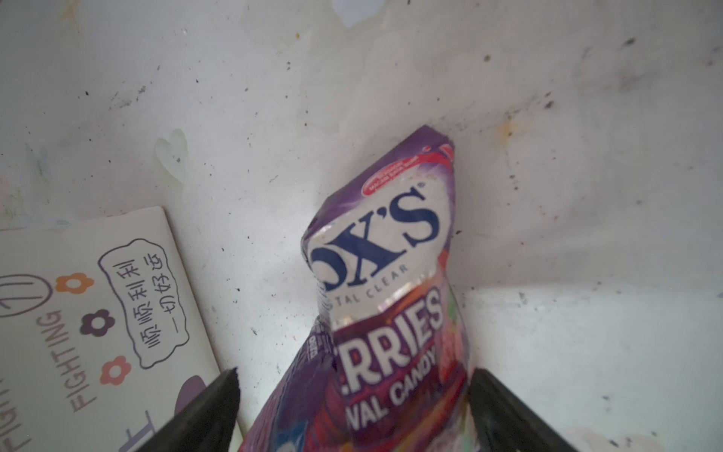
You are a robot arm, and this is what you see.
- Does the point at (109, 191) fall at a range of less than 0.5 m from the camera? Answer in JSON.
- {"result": true}
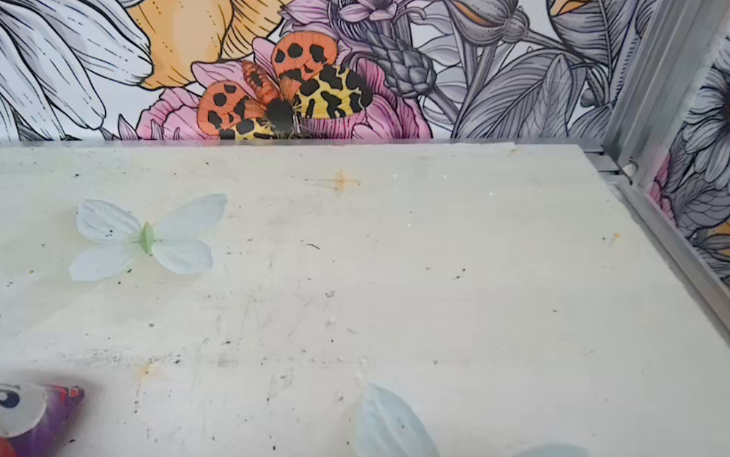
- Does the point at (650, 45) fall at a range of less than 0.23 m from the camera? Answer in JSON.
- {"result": false}
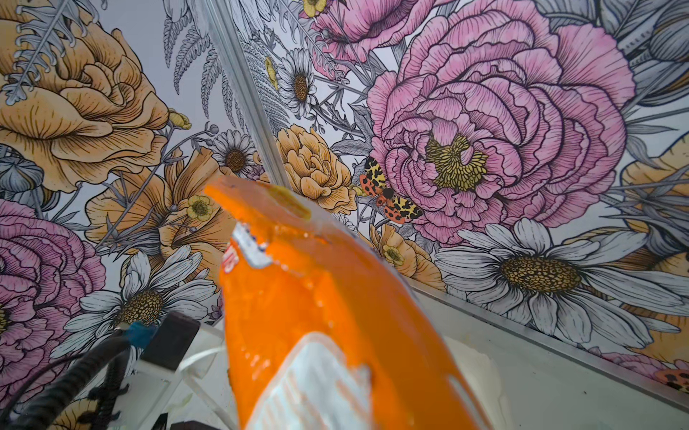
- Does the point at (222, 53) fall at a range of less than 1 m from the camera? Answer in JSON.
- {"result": true}
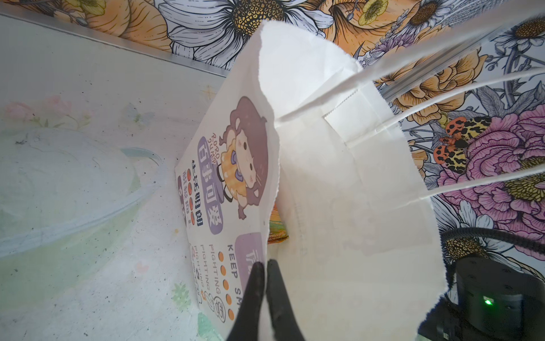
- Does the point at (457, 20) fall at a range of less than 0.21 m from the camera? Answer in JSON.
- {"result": false}
